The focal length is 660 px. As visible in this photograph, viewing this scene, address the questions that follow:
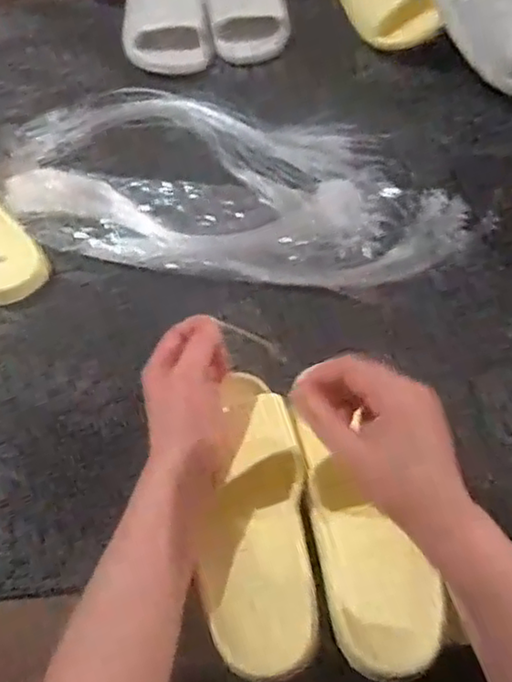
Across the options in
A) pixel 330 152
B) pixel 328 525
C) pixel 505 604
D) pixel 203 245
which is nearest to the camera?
pixel 505 604

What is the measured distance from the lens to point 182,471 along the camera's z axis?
48.0 centimetres

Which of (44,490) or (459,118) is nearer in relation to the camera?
(44,490)

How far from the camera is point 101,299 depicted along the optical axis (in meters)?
0.659

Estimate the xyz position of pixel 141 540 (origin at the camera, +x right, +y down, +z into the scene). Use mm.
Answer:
(-78, 136, 438)

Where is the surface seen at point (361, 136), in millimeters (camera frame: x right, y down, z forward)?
(123, -242, 810)

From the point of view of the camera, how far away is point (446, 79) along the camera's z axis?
0.820m

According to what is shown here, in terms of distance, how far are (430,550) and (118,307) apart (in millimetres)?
373

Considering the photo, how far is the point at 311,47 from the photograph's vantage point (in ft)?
2.921

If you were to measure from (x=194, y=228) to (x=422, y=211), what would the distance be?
24.3 cm

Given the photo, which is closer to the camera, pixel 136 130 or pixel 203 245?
pixel 203 245

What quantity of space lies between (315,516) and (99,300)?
30.4 centimetres

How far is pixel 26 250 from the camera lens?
0.676m

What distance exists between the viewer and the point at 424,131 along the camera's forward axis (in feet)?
2.670

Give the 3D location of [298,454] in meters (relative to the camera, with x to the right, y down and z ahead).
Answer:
(0.032, 0.088, 0.516)

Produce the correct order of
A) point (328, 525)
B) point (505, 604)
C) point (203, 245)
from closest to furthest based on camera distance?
point (505, 604) → point (328, 525) → point (203, 245)

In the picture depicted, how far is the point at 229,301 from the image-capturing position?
0.666 meters

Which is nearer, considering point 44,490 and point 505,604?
point 505,604

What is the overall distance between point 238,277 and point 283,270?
46mm

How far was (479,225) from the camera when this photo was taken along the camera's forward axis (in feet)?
2.352

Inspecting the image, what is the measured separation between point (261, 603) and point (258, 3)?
0.778 meters

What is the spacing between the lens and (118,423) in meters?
0.589

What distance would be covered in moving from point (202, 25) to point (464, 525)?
0.725 m
